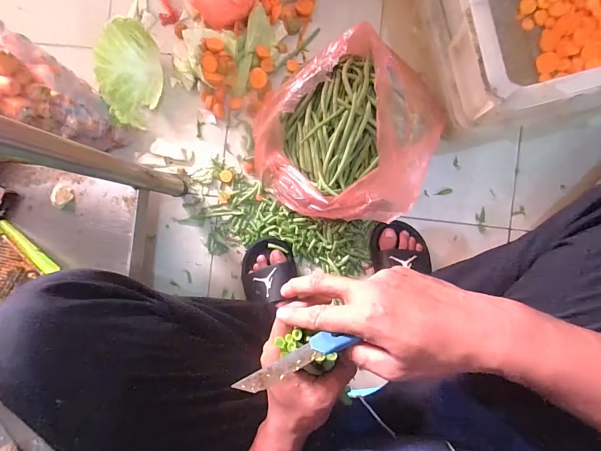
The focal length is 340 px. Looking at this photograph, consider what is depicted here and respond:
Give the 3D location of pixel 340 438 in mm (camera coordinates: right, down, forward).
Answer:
(48, 257, 405)

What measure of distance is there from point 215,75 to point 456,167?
53.2cm

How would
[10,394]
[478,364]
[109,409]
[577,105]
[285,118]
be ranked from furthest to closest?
1. [285,118]
2. [577,105]
3. [109,409]
4. [10,394]
5. [478,364]

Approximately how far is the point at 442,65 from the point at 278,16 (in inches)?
13.83

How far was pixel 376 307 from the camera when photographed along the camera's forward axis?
0.246m

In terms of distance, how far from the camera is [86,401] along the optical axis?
311mm

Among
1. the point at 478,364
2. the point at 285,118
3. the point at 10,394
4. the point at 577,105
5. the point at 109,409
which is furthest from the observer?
the point at 285,118

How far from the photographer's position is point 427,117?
0.599 metres

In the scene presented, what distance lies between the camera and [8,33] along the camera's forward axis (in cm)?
55.7

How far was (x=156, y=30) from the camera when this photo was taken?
2.419ft

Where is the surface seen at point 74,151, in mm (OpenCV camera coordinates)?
(-274, -90, 406)

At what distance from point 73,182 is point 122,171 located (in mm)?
142

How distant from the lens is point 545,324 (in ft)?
0.767

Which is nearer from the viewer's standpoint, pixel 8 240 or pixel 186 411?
pixel 186 411

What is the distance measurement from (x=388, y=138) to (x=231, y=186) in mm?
346

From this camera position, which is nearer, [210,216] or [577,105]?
[577,105]

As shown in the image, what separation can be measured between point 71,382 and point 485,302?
1.172 feet

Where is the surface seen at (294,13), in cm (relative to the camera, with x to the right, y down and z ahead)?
(-1.2, -44.5, 70.3)

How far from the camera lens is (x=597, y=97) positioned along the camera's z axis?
0.487 meters

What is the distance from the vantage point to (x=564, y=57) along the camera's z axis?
0.550m

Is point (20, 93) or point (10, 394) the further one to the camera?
point (20, 93)

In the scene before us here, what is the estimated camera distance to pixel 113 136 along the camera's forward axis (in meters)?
0.720

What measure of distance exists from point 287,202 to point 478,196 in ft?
1.269
